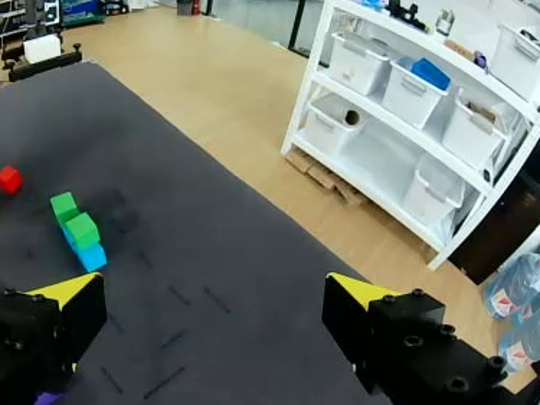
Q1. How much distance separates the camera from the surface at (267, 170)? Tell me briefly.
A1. Somewhere near 1.72 m.

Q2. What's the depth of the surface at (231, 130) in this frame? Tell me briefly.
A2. It's about 1.90 m away.

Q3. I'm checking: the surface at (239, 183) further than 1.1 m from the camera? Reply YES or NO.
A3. NO

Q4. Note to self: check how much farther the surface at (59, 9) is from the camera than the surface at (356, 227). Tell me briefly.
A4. Around 0.66 m deeper.

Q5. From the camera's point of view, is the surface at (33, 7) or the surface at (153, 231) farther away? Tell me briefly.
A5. The surface at (33, 7) is further away.

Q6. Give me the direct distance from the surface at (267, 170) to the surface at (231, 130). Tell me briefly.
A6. I'd say 0.41 m.

